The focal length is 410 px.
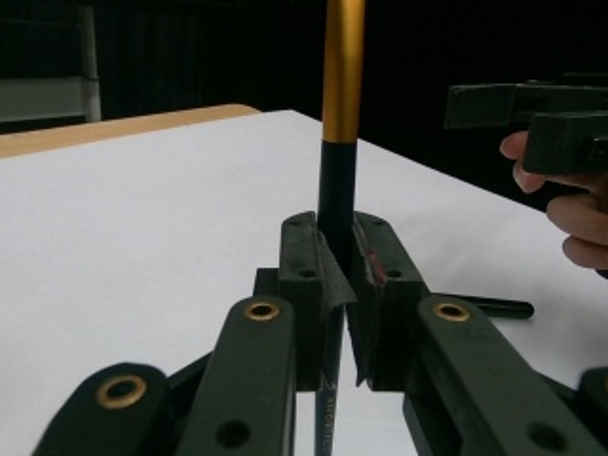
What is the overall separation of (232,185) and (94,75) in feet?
4.956

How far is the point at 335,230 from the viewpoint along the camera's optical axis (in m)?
0.088

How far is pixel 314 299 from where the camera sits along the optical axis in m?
0.070

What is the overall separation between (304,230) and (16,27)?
1755 millimetres

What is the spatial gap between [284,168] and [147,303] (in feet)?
0.782

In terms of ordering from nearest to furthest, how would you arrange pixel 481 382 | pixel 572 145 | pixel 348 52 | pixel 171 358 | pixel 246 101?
pixel 481 382 < pixel 348 52 < pixel 572 145 < pixel 171 358 < pixel 246 101

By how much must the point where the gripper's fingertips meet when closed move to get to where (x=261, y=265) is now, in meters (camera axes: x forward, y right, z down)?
(0.172, -0.036, 0.018)

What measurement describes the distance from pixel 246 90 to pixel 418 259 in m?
1.288

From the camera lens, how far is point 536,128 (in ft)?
0.537

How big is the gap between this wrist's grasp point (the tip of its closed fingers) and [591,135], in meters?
0.125

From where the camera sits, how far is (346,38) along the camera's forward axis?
0.255 ft

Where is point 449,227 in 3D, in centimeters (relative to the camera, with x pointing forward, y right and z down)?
(39.6, 13.8, -0.1)

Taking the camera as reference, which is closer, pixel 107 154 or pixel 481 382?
pixel 481 382

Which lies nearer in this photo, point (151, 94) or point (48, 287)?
point (48, 287)

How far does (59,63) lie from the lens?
151.5 centimetres

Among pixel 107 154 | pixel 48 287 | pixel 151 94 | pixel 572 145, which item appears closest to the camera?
pixel 572 145

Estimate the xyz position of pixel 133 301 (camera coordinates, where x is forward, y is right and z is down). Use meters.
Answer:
(0.234, -0.098, 0.042)

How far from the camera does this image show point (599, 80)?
244mm

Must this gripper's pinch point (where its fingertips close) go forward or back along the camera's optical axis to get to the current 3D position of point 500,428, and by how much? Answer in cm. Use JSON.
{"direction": "back", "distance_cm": 7.1}

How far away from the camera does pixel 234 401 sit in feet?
0.153

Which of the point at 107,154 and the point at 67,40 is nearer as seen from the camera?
the point at 107,154

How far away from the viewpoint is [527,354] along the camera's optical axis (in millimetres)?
263

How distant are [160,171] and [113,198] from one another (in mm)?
64

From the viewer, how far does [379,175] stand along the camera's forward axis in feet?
1.547

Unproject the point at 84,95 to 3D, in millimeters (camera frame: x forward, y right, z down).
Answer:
(1612, -877, -528)

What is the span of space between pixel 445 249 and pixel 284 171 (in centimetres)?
17.8

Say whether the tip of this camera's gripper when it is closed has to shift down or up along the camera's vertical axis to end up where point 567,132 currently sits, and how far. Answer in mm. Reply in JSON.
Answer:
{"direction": "up", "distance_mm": 44}
